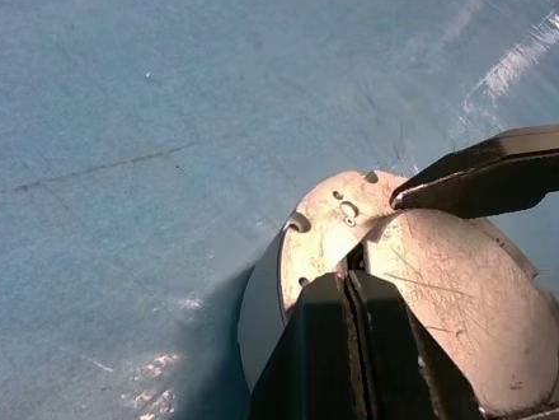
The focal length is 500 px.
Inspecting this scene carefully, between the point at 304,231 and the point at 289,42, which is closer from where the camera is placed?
the point at 304,231

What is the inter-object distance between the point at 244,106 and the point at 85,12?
0.228 ft

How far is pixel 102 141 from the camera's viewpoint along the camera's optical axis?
0.534 feet

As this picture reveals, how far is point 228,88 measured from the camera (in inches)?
8.00

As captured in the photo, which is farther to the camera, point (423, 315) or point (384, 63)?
point (384, 63)

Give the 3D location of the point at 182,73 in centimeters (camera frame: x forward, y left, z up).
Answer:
(19.6, 3.8, 5.3)

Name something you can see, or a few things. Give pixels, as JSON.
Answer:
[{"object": "motor housing", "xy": [269, 302]}]

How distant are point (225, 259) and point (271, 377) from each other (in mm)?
87

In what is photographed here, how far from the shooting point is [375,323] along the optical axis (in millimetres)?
74

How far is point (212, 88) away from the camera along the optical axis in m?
0.199

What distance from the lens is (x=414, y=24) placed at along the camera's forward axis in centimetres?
32.6

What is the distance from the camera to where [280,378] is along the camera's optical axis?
0.071 metres

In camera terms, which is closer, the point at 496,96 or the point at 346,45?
the point at 346,45

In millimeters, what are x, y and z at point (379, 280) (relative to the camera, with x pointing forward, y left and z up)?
(91, -18, -13)

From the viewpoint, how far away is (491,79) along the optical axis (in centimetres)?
33.7

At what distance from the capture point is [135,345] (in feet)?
0.425

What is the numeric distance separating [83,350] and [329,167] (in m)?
0.117

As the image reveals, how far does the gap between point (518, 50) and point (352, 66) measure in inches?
8.53
